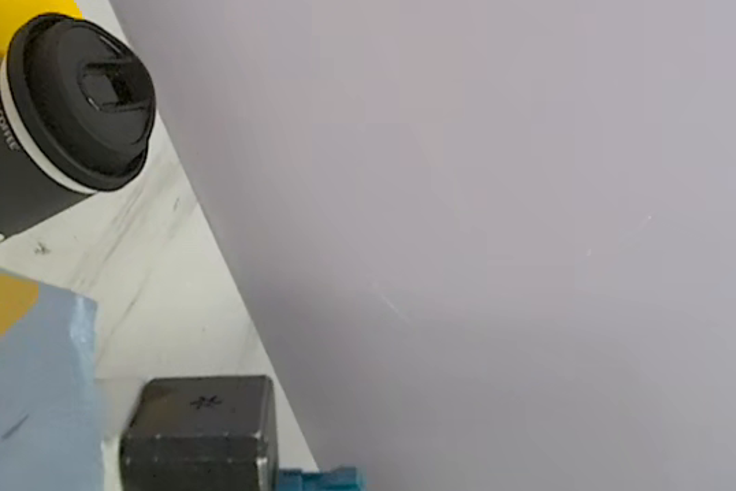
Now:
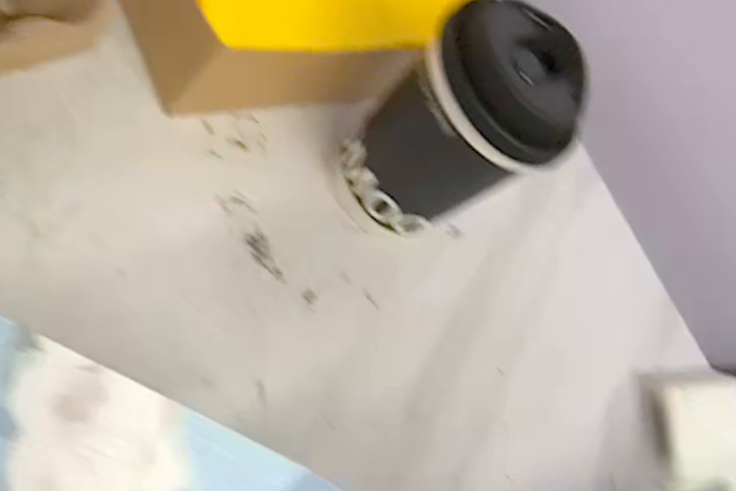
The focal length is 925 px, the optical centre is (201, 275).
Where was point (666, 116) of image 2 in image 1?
[264, 156]
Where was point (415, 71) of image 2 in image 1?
out of view
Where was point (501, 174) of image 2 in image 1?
[72, 194]
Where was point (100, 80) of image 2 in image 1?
out of view
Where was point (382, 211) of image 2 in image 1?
out of view
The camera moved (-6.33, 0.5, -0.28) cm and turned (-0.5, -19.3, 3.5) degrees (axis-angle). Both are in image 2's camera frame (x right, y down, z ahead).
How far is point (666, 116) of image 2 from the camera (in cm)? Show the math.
In image 1: (264, 156)
Lens distortion: small, but non-square pixels can throw off triangulation
Depth by eye ≈ 71.8 cm
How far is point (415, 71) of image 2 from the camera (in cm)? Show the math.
In image 1: out of view, so can't triangulate
Depth by eye ≈ 47.1 cm
